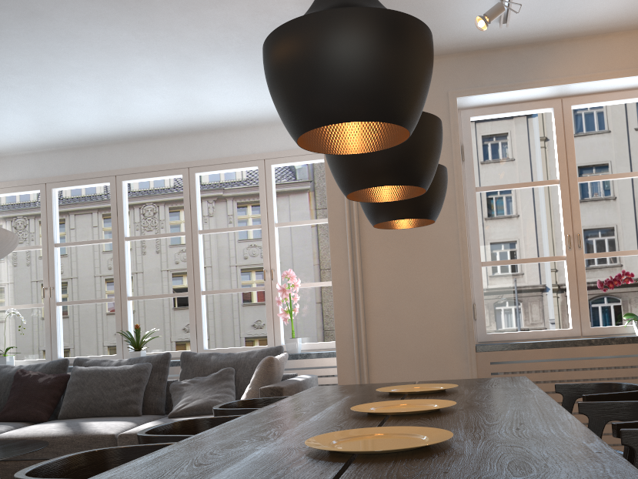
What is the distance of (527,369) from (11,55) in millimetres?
3809

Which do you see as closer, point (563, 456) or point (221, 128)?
point (563, 456)

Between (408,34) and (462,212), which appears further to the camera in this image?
(462,212)

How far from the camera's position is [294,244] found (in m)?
61.1

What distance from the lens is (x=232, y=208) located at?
63.0m

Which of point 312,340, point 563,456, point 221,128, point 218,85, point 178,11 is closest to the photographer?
point 563,456

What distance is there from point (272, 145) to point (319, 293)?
54.2 m

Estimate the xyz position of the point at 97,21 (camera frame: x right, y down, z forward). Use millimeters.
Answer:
(-1251, -1224, 3992)

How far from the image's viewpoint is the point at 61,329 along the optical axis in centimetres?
3953

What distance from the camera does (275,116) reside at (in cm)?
580

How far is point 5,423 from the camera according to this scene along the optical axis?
505 cm

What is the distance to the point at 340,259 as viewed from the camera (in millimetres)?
4702

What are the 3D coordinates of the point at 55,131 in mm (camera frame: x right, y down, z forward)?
(-2215, -902, 5876)

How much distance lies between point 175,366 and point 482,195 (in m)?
51.7

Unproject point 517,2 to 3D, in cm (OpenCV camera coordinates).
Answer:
(115, -136, 401)

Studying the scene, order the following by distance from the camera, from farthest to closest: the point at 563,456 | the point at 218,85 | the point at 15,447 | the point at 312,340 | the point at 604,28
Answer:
the point at 312,340 > the point at 218,85 > the point at 604,28 > the point at 15,447 > the point at 563,456

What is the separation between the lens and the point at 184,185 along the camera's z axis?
19.8 ft

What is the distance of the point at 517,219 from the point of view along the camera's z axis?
5372 centimetres

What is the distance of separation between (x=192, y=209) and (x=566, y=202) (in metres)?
3.10

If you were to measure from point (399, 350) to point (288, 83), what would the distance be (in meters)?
3.24

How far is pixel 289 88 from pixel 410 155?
722mm

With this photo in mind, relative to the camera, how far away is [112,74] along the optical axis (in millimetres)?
4743

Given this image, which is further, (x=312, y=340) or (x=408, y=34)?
(x=312, y=340)
